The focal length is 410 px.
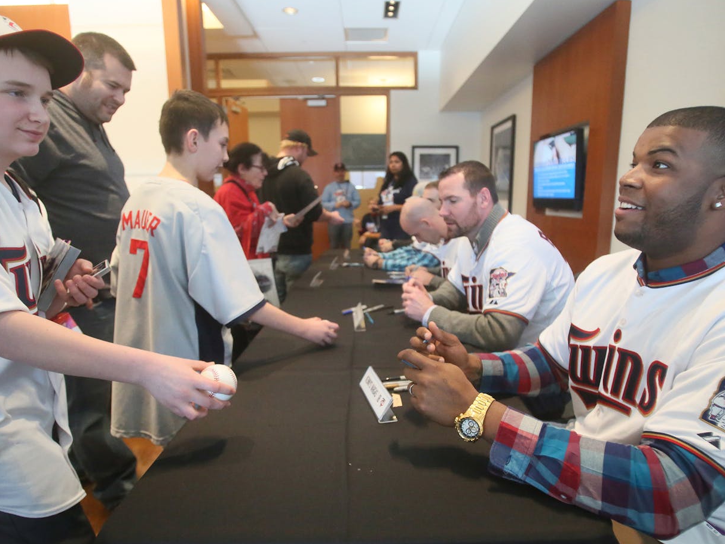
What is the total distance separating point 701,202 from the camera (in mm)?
753

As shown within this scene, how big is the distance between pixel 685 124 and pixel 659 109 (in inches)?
71.2

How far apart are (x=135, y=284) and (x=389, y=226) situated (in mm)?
3686

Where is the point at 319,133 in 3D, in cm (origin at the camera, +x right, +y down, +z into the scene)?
(-64, -209, 622)

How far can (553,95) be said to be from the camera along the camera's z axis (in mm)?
3299

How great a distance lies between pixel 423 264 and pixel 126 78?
210 cm

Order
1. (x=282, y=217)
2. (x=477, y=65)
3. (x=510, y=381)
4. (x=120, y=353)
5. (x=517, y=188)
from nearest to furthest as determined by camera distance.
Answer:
(x=120, y=353) < (x=510, y=381) < (x=282, y=217) < (x=477, y=65) < (x=517, y=188)

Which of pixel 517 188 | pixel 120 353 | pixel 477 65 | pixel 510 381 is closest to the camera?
pixel 120 353

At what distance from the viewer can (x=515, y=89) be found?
4.42m

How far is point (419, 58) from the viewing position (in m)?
5.89

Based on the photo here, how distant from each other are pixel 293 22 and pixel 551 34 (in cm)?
306

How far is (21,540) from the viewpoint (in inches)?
28.5

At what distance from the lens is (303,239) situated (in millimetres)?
3247

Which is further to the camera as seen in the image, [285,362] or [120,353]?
[285,362]

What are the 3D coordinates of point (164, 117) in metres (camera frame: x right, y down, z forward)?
(-0.62, -0.49, 1.32)

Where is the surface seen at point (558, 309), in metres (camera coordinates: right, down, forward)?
(0.76, 0.14, 1.57)

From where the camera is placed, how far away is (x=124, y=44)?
3.02 m

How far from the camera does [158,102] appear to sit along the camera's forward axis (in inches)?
121

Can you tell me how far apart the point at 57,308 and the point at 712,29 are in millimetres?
2745

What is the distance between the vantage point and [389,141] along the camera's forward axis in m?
6.11

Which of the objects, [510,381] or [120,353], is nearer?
[120,353]

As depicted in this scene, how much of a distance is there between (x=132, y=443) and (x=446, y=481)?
1909 millimetres

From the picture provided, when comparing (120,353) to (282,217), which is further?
(282,217)
